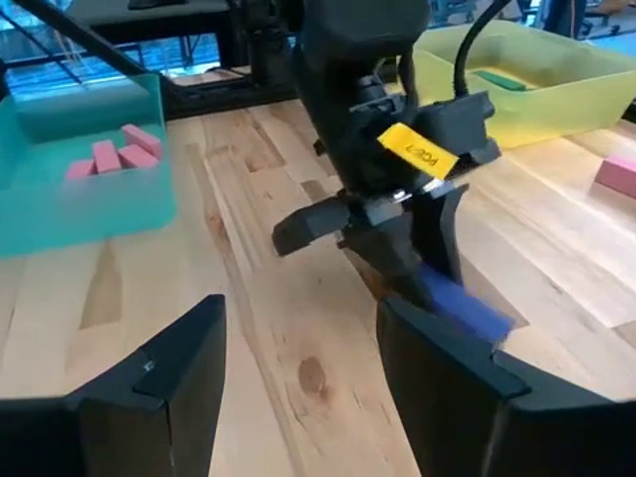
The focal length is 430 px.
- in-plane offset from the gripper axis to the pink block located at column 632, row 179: 315 millimeters right; 30 millimeters down
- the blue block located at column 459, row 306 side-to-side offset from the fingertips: 112 millimeters right
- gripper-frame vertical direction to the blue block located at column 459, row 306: down
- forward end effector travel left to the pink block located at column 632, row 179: 285 millimeters
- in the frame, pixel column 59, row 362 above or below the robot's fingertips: below
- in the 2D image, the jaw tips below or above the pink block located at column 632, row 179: below
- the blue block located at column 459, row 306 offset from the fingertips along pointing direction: 154 millimeters
